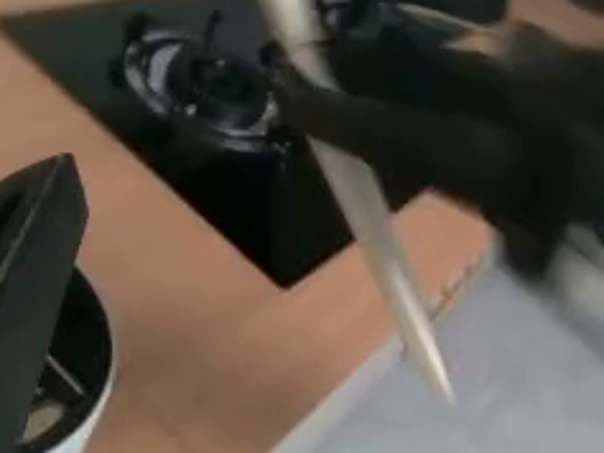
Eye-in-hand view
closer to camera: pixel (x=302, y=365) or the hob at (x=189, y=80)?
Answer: pixel (x=302, y=365)
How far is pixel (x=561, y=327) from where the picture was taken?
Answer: roughly 2.22 metres
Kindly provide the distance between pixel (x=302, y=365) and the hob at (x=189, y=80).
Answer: roughly 0.38 metres
